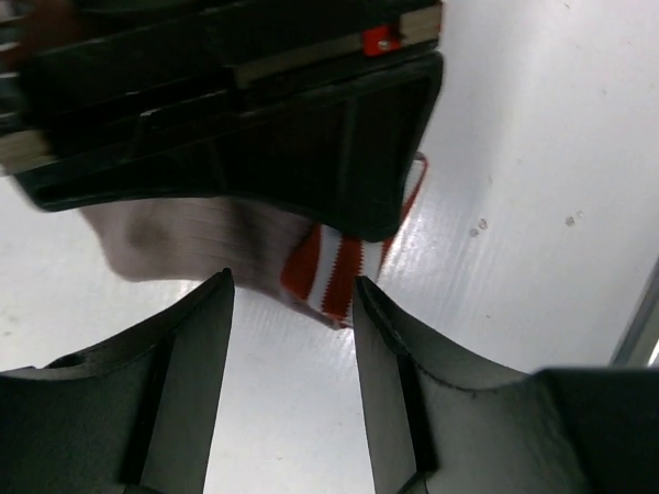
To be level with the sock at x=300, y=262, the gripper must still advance 2.1 cm.
